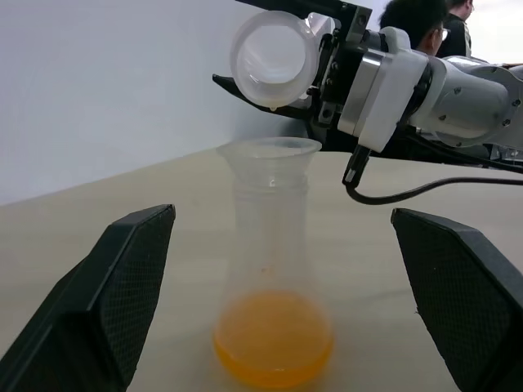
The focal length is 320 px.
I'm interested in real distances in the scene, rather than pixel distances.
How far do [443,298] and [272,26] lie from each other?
151 mm

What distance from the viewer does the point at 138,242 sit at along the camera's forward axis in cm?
7.2

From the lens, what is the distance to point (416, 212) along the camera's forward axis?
9.3 centimetres

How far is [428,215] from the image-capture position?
90 millimetres

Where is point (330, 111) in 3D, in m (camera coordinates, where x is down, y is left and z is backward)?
(-0.051, -0.042, -0.194)

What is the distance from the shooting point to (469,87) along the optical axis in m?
0.197

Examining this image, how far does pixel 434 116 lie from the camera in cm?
20.5

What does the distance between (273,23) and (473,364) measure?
0.166 meters

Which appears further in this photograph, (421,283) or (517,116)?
(517,116)

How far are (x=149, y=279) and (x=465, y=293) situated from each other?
7.1 cm

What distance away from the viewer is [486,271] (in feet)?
0.208

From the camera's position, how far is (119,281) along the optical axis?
6.3 cm

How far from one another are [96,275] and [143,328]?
0.023 meters

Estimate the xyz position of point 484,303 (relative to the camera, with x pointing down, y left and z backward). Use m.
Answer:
(0.021, -0.044, -0.062)

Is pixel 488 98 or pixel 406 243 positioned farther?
pixel 488 98

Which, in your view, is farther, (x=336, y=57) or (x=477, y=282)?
(x=336, y=57)

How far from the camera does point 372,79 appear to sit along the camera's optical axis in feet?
0.540
